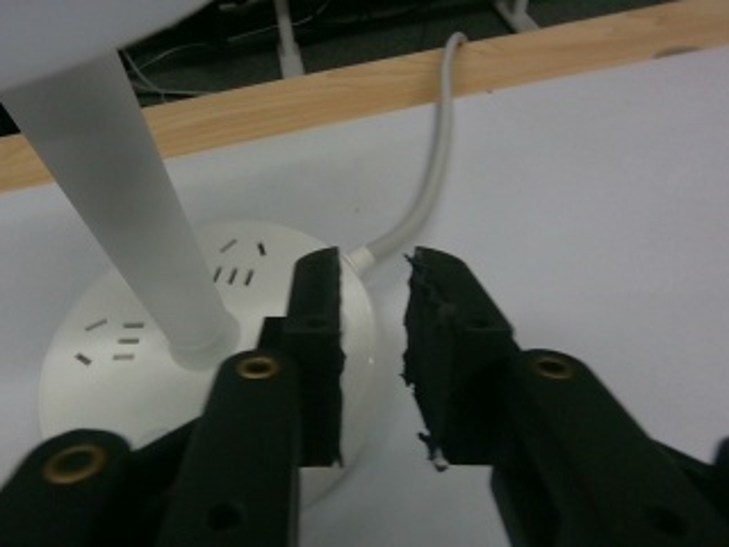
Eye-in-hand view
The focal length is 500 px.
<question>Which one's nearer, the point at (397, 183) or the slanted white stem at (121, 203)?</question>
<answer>the slanted white stem at (121, 203)</answer>
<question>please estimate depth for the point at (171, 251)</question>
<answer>approx. 12.3 cm</answer>
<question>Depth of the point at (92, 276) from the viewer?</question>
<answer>approx. 22.6 cm</answer>
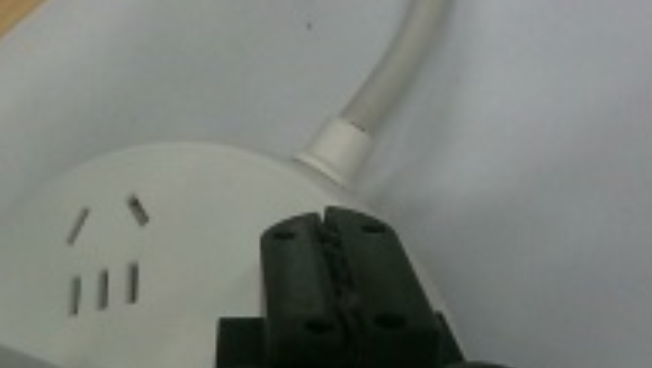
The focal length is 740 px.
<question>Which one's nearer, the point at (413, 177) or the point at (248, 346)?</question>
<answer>the point at (248, 346)</answer>
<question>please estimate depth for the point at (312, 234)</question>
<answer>approx. 10.1 cm</answer>
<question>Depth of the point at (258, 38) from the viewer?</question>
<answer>approx. 18.5 cm</answer>
